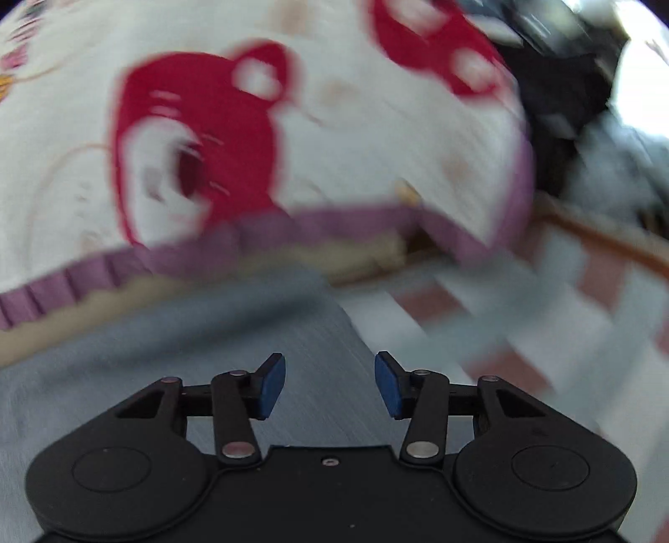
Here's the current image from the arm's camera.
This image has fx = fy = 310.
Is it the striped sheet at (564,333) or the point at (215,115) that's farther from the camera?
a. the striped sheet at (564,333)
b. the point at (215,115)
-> a. the striped sheet at (564,333)
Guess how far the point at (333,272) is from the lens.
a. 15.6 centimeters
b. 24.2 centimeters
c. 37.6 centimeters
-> c. 37.6 centimeters
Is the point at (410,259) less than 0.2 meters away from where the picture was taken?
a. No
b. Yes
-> a. No
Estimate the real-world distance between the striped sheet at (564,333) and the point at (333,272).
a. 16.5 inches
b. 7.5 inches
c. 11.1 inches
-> c. 11.1 inches
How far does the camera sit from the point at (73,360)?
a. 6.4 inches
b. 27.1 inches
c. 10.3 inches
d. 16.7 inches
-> c. 10.3 inches
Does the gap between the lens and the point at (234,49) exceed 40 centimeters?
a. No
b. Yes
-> a. No
